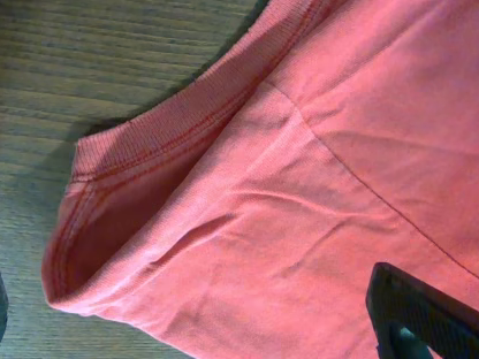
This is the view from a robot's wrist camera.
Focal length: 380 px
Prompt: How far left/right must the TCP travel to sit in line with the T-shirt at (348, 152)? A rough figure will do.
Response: About 0.07 m to the right, I think.

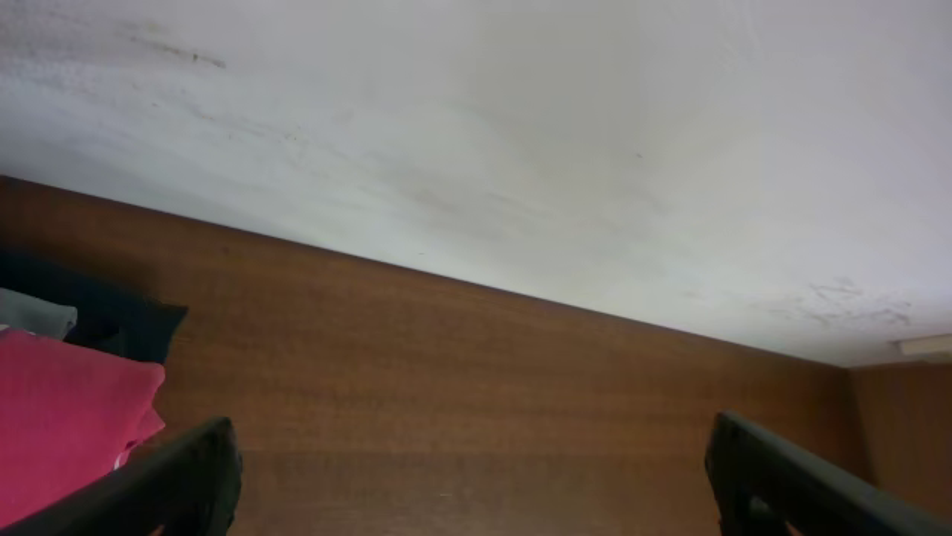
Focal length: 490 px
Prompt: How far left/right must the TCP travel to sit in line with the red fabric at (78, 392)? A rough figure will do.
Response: About 0.14 m to the left, I think.

